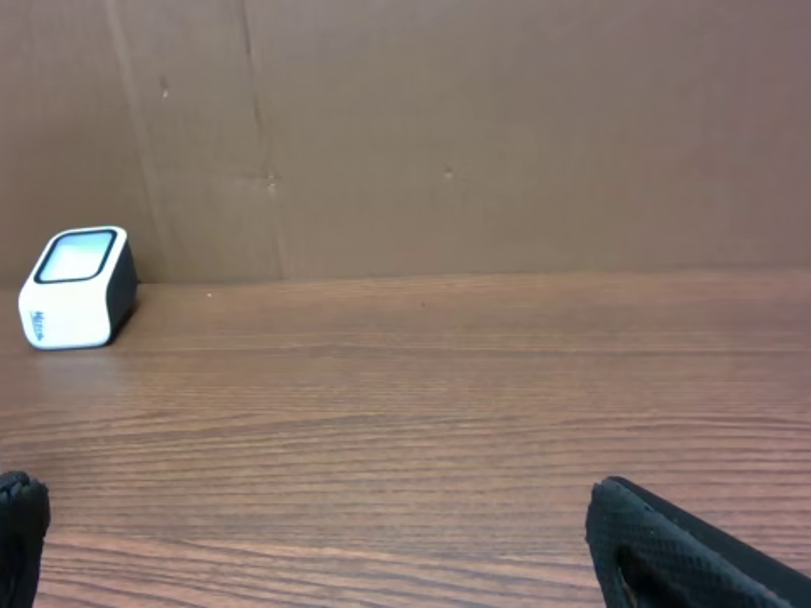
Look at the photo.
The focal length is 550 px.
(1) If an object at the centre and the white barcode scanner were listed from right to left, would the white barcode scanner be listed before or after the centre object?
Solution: after
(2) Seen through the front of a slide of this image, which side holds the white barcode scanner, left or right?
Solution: left
